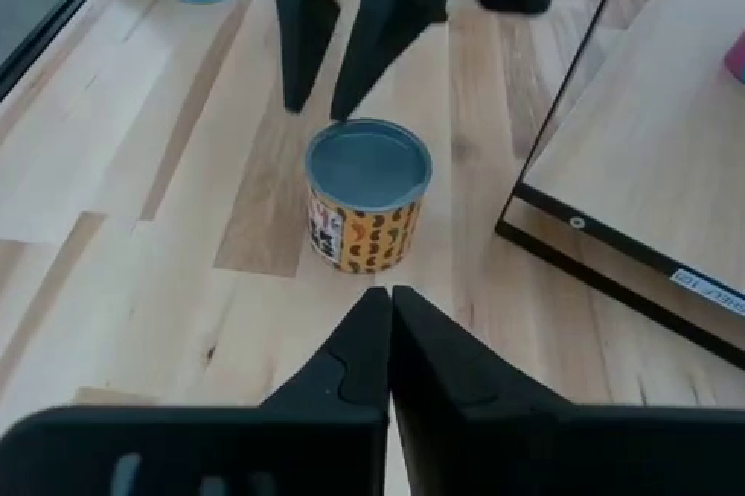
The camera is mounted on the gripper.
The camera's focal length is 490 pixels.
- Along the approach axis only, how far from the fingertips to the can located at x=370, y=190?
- 5.4in more.
